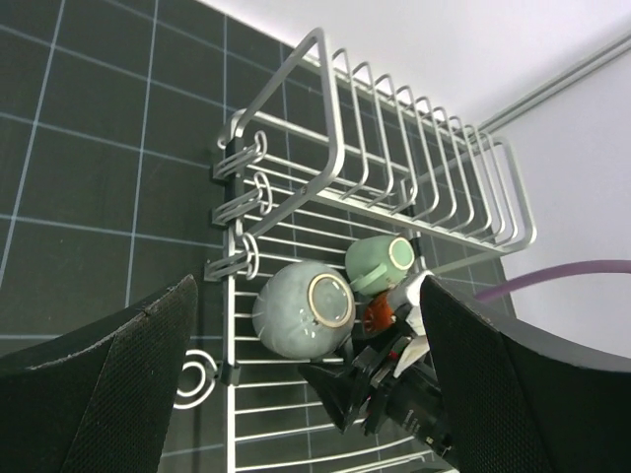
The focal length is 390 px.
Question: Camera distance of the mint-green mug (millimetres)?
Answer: about 492 mm

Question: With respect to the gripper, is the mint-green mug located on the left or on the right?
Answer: right

